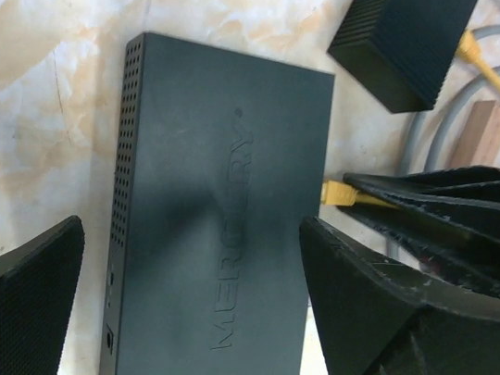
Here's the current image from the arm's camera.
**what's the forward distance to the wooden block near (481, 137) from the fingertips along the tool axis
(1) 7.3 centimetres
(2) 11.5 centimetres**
(2) 11.5 centimetres

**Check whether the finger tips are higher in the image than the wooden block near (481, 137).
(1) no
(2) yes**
(1) no

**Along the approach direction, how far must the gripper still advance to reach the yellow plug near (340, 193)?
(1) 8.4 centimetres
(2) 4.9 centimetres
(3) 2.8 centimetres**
(2) 4.9 centimetres

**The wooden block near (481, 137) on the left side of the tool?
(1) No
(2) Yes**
(1) No

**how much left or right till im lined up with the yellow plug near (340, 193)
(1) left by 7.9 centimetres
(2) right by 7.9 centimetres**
(2) right by 7.9 centimetres

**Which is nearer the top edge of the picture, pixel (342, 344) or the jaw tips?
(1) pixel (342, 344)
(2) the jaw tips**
(2) the jaw tips

